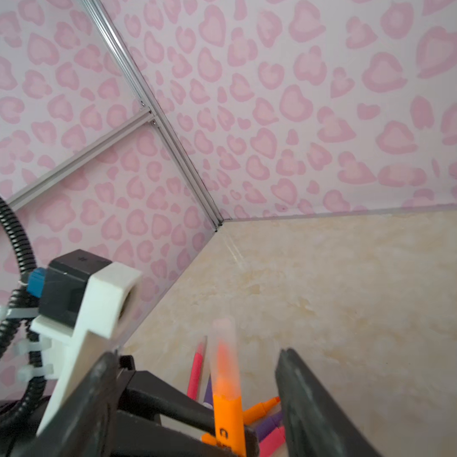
Question: Would an arrow drawn from the gripper pointing away from the purple pen seen at (270, 424) aim to the left or right?
Answer: left

Question: To help someone find the purple pen seen at (270, 424), should I tell them to look right of the pink pen seen at (193, 387) in the image?
Answer: yes

